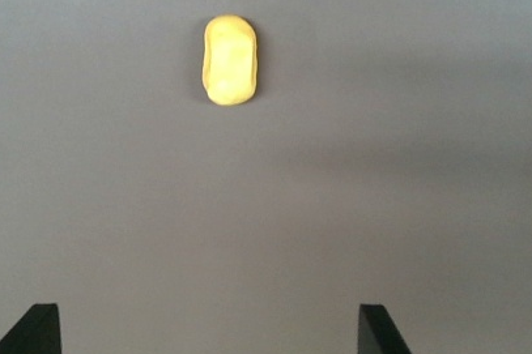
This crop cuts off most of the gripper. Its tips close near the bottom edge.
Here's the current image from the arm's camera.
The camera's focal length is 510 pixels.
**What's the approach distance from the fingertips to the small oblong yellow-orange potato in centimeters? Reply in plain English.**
Around 35.0 cm to go.

